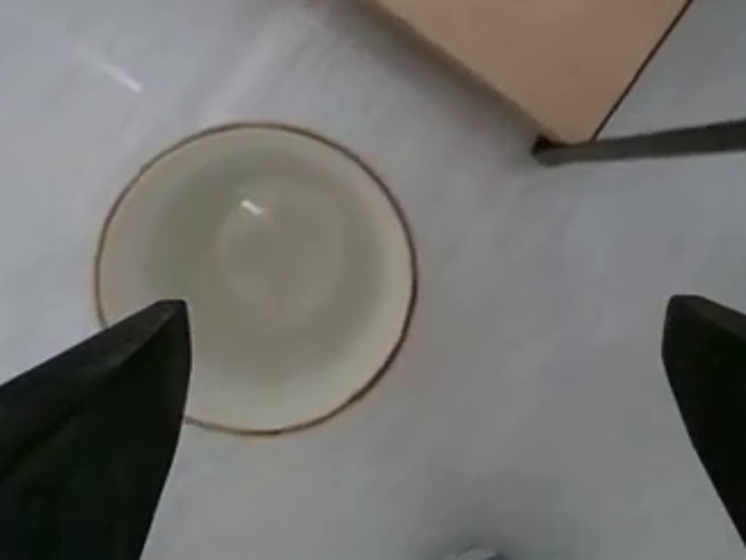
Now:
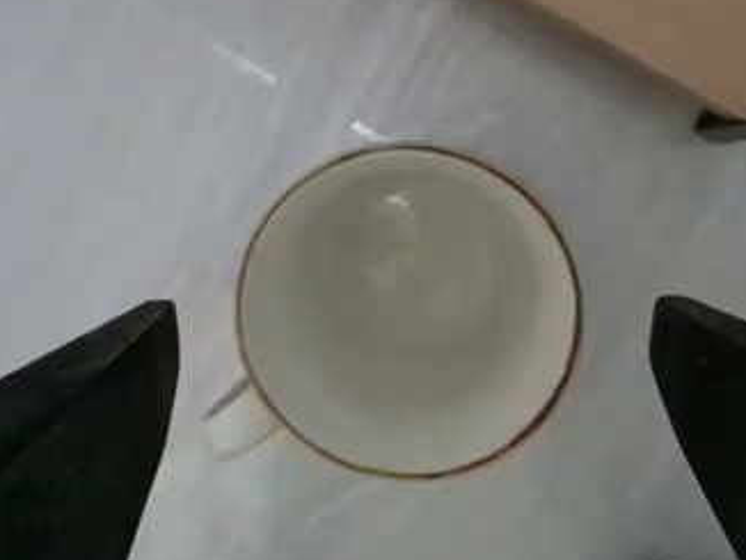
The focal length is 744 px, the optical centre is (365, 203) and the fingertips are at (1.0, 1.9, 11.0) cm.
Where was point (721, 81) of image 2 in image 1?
[554, 107]
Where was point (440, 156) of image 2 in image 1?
[304, 138]
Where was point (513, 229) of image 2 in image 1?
[365, 221]
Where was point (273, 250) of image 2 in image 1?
[132, 228]
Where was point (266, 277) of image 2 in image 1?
[123, 257]
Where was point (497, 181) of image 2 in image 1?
[355, 167]
